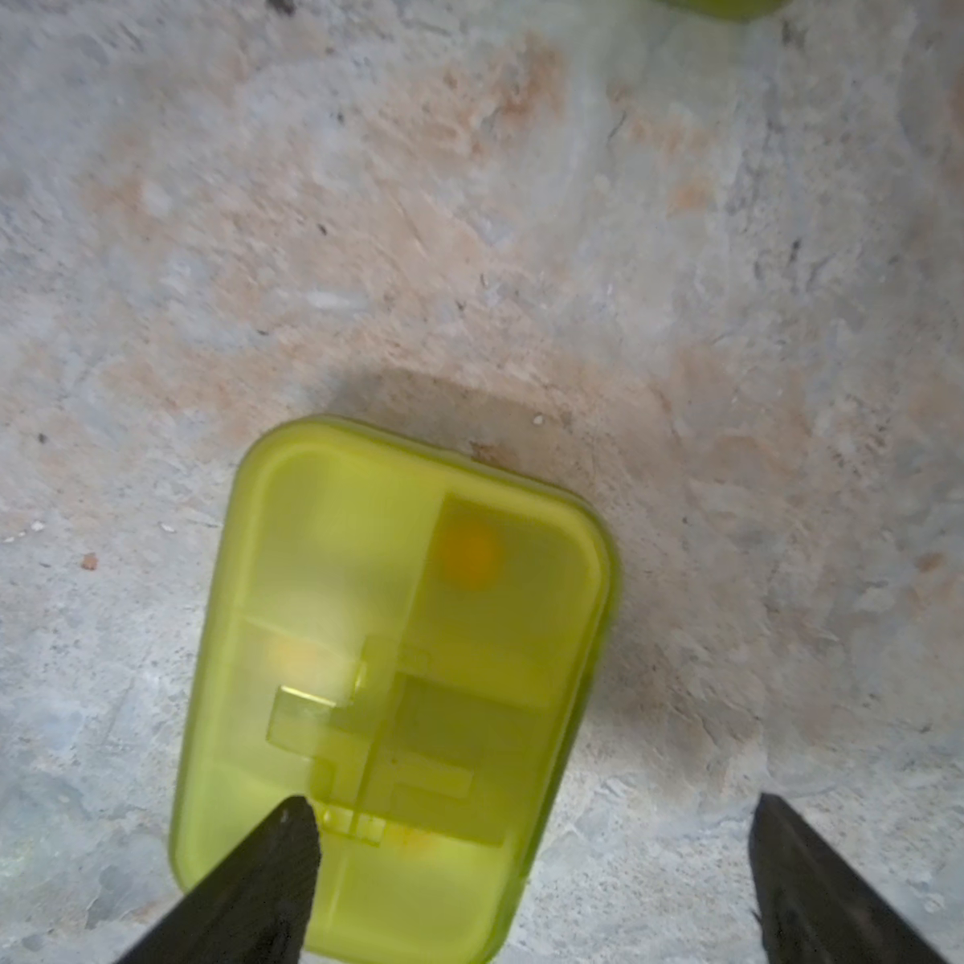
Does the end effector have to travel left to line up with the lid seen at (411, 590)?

yes

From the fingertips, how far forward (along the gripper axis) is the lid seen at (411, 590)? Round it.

Around 2cm forward.

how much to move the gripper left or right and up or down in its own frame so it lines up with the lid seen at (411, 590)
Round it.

Go 2cm left and 3cm up.

